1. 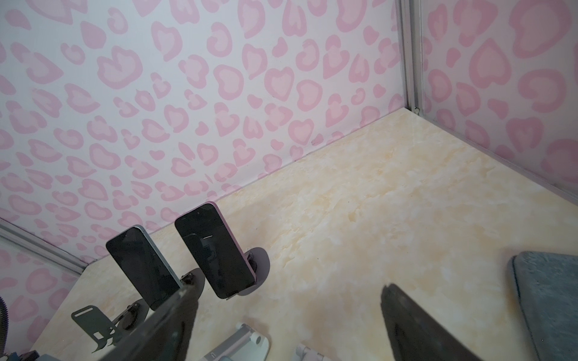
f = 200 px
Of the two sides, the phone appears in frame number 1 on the left.
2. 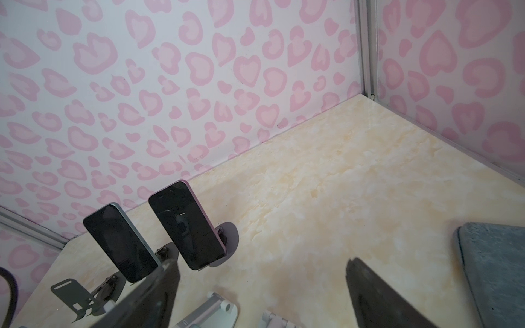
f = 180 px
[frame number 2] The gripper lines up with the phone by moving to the left.
